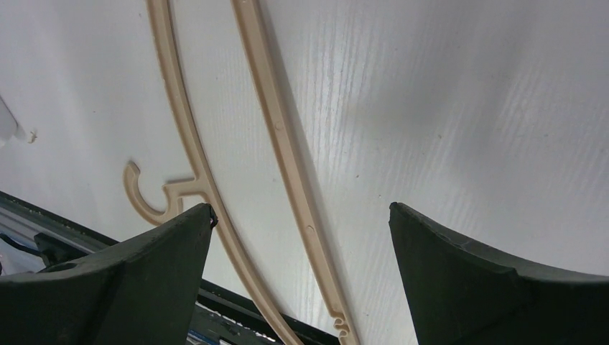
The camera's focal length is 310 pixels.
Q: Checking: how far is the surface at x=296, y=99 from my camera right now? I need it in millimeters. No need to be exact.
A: 216 millimetres
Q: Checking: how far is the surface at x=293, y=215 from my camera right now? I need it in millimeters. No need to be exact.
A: 257 millimetres
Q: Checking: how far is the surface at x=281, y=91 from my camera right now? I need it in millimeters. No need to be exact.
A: 219 millimetres
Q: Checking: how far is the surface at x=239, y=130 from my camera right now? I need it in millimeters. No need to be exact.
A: 247 millimetres
